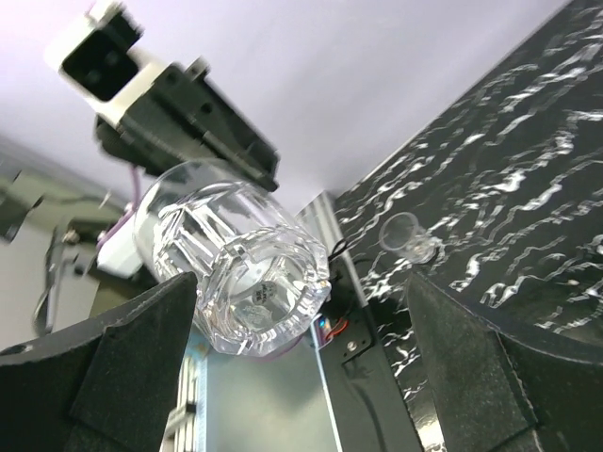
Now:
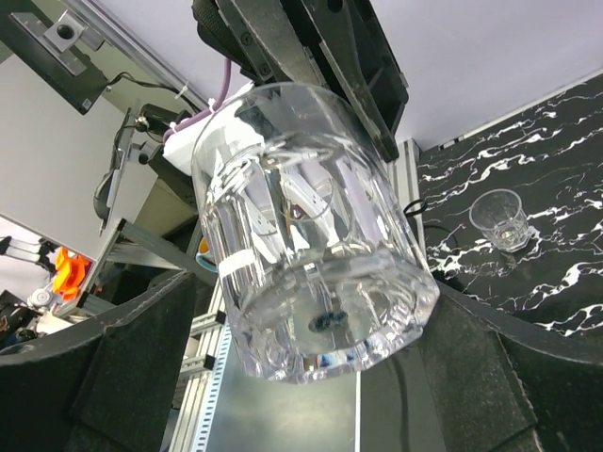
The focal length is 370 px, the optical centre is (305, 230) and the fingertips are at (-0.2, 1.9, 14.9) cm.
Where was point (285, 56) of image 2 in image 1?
[183, 147]
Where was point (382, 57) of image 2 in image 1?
[253, 135]
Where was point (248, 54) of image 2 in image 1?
[152, 157]
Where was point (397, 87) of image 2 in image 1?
[268, 150]
